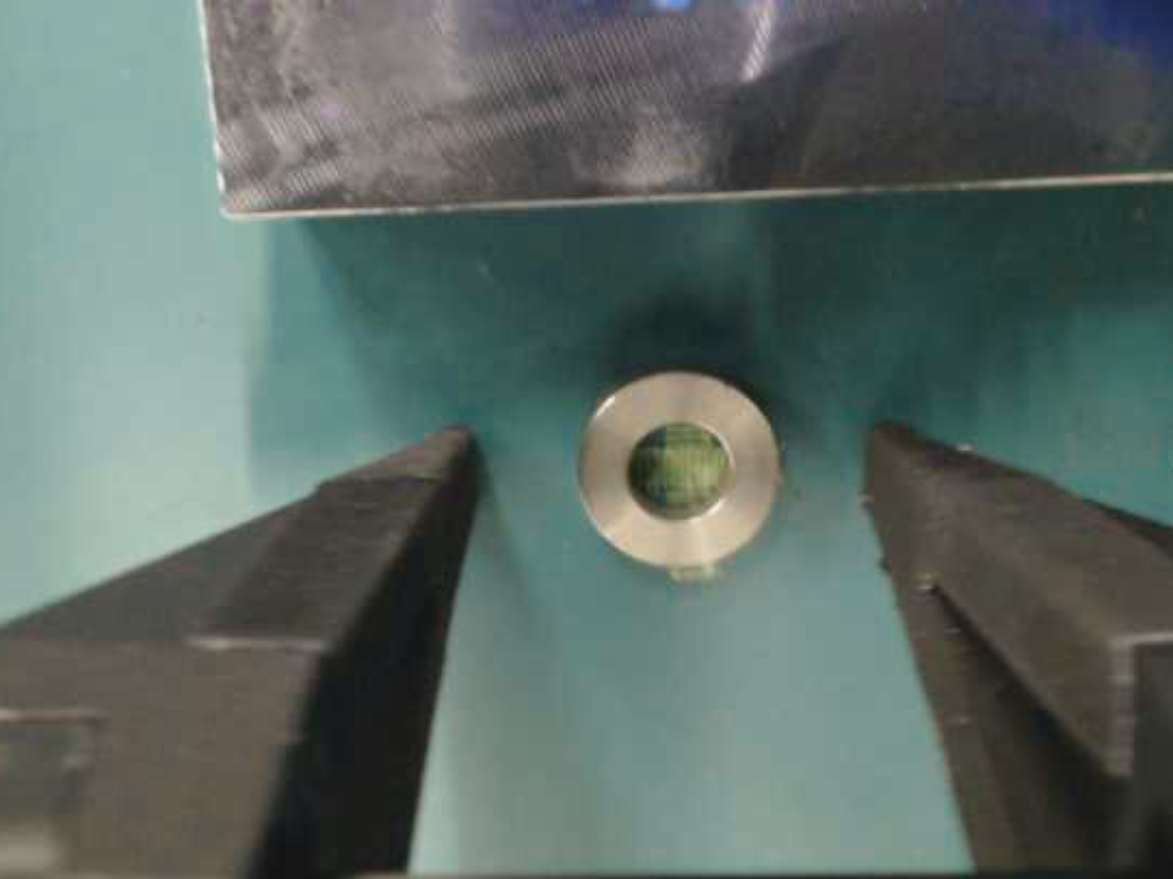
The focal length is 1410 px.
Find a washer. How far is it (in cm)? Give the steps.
Pixel: (680, 470)
Edges: (581, 443), (773, 496)
Size in pixels = sqrt((773 - 581)^2 + (496 - 443)^2) = 199 px
Real size ≈ 2.4 cm
Depth = focal length * real size / size in pixels = 1410 * 2.4 / 199 = 17.0 cm
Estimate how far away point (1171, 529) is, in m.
0.11
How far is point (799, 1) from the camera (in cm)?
13.1
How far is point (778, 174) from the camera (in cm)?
13.6
